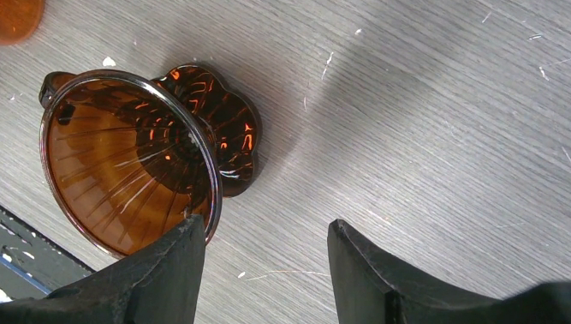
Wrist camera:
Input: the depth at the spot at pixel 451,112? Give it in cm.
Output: 21.1 centimeters.
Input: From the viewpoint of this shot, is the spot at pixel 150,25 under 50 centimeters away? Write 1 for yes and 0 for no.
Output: 1
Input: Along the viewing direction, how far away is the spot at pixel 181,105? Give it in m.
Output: 0.164 meters.
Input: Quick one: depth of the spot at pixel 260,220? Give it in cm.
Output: 26.8 centimeters.
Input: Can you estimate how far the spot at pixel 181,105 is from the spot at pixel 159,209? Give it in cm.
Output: 9.1 centimeters.
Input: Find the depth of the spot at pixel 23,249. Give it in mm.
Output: 355 millimeters.
